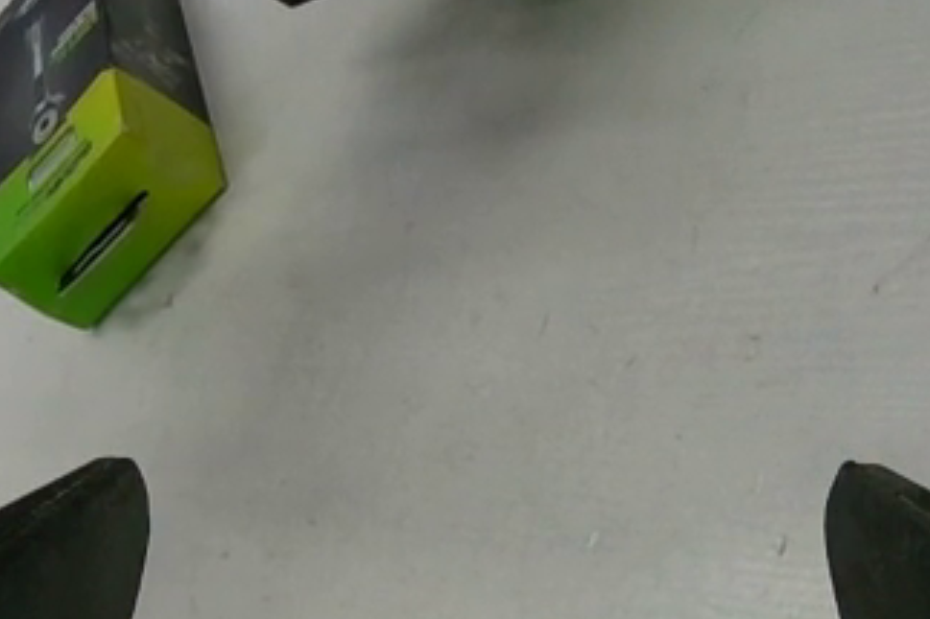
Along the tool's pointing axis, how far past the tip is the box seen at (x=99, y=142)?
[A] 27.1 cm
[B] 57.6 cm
[A] 27.1 cm
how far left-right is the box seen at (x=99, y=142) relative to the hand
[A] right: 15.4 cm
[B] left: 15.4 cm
[B] left: 15.4 cm
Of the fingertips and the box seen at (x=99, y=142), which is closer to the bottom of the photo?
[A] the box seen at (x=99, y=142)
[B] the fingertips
[B] the fingertips
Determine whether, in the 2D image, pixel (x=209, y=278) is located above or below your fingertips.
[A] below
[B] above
[B] above
